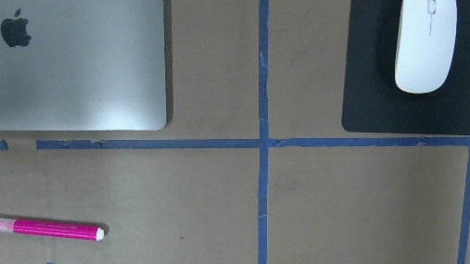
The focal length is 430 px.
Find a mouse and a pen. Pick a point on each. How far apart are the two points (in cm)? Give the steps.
Mouse: at (425, 37), depth ≈ 44.5 cm
Pen: at (43, 228), depth ≈ 48.4 cm
Offset across the image ≈ 46.0 cm
Depth offset = 48.4 - 44.5 = 3.9 cm
Straight-line distance = √(offset across the image² + depth offset²) = √(46.0² + 3.9²) = 46.2 cm
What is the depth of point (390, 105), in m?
0.48
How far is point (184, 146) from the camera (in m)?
0.48
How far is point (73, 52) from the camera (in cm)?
45.2
